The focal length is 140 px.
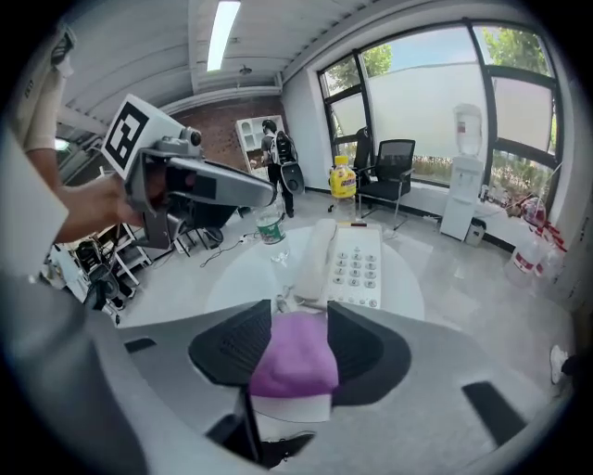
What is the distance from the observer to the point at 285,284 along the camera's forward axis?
315 millimetres

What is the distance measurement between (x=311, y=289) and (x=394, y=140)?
2040 millimetres

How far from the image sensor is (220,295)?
1.017ft

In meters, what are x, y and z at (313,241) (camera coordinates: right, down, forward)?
(0.038, 0.019, 0.330)

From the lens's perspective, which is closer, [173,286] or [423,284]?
[423,284]

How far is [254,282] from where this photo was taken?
33.5 centimetres

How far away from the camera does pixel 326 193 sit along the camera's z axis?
312.4 centimetres

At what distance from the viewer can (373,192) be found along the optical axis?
139.6 cm

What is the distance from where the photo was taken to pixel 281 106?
9.236ft

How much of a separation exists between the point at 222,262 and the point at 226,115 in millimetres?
3131

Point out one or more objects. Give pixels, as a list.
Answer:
- purple cloth (294, 357)

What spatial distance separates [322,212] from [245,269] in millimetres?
2019

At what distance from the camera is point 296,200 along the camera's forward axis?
3101 mm

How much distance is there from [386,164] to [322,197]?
1.583 metres

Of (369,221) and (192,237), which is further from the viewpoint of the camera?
(192,237)

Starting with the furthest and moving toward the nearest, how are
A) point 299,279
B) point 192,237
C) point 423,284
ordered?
point 192,237
point 423,284
point 299,279

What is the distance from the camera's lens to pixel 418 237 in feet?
4.119

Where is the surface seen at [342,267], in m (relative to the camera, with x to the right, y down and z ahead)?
(0.088, 0.068, 0.265)
